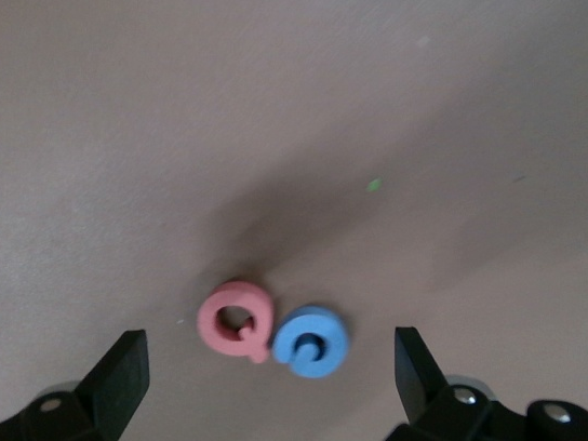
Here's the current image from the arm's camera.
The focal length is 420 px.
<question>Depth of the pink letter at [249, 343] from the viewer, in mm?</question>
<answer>About 185 mm</answer>
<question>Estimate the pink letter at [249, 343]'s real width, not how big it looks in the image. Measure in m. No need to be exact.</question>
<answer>About 0.03 m</answer>
